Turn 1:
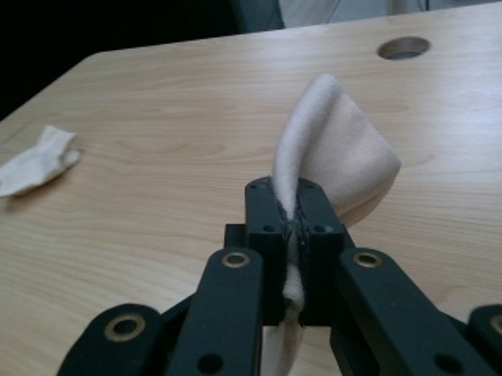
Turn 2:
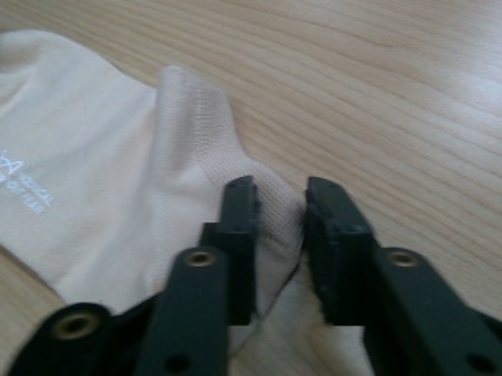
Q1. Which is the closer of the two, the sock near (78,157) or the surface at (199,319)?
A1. the surface at (199,319)

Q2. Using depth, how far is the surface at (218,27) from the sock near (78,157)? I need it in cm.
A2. 9.9 centimeters

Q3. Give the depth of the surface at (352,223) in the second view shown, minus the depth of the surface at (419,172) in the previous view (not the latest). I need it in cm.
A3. -15.0 centimeters

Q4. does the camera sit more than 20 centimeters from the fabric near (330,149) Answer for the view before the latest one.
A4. no

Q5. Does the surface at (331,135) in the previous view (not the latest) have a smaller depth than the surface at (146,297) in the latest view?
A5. no

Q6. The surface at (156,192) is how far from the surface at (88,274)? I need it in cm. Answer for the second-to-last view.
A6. 8.3 centimeters

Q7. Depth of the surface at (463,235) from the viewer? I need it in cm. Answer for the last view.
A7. 10.9 centimeters

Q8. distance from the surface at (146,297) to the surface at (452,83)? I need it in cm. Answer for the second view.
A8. 14.5 centimeters

